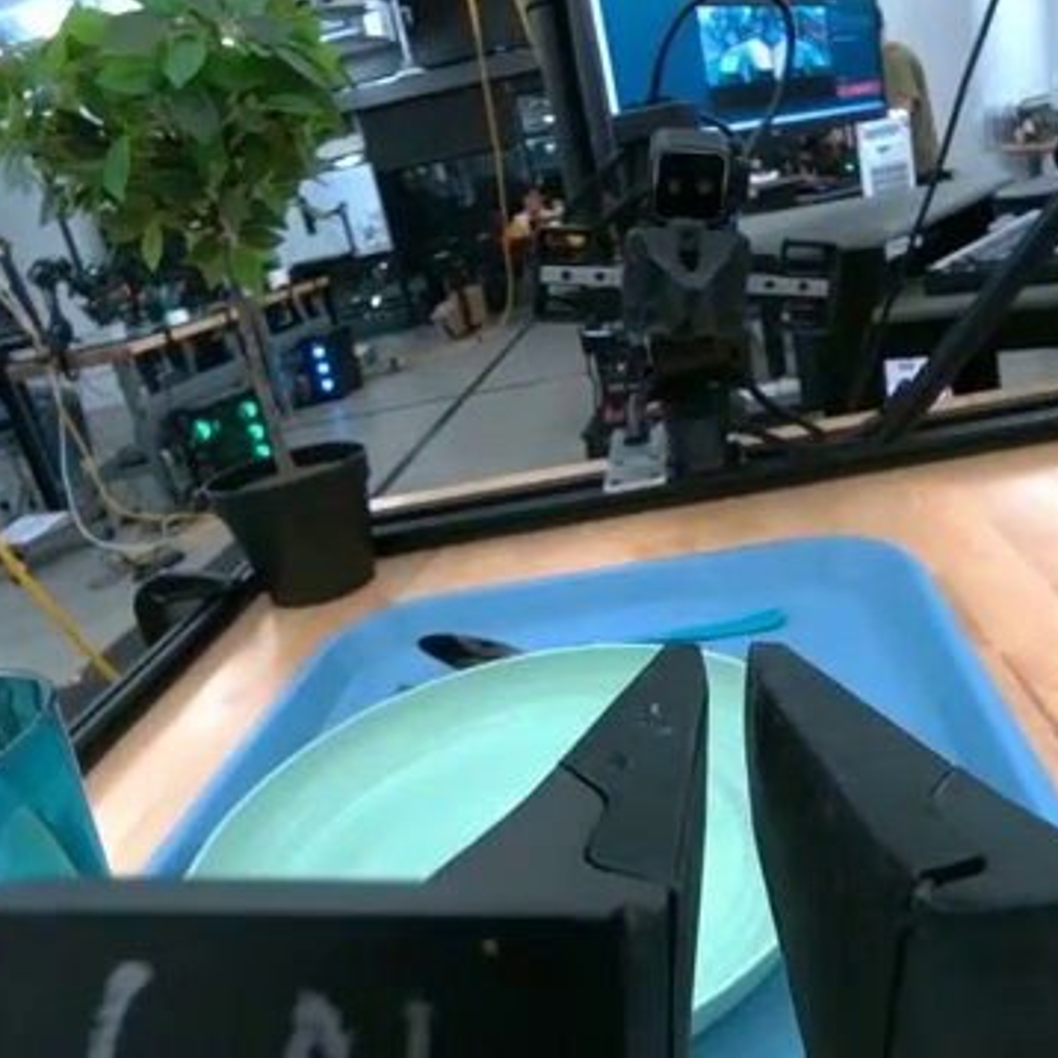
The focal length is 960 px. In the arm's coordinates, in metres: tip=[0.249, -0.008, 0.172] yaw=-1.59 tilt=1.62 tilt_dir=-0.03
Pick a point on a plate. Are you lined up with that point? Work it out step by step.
Plate: pixel (397, 790)
Where the gripper would land if it went straight down: below the image
Offset right in the image ≈ -0.150 m
Offset up in the image ≈ 0.274 m
Image right, in the arm's axes = (cos(yaw), sin(yaw)) = (cos(-1.59), sin(-1.59)) = (-0.019, -1.000)
Image up, in the arm's axes = (-sin(yaw), cos(yaw)) = (1.000, -0.019)
Move = offset right * image right + offset up * image up = -0.150 * (-0.019, -1.000) + 0.274 * (1.000, -0.019) = (0.277, 0.145) m
New position = tip + move = (0.249, -0.008) + (0.277, 0.145) = (0.526, 0.137) m
Length of the move = sqrt(0.277^2 + 0.145^2) = 0.313 m
Lined up (within 0.02 m)? 0.313 >= 0.02, so no
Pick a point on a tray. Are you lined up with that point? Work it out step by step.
Tray: pixel (870, 628)
Where the gripper would land if it went straight down: below the image
Offset right in the image ≈ 0.083 m
Offset up in the image ≈ 0.369 m
Image right, in the arm's axes = (cos(yaw), sin(yaw)) = (cos(-1.59), sin(-1.59)) = (-0.019, -1.000)
Image up, in the arm's axes = (-sin(yaw), cos(yaw)) = (1.000, -0.019)
Move = offset right * image right + offset up * image up = 0.083 * (-0.019, -1.000) + 0.369 * (1.000, -0.019) = (0.367, -0.090) m
New position = tip + move = (0.249, -0.008) + (0.367, -0.090) = (0.616, -0.098) m
Length of the move = sqrt(0.367^2 + (-0.090)^2) = 0.378 m
Lined up (within 0.02 m)? 0.378 >= 0.02, so no
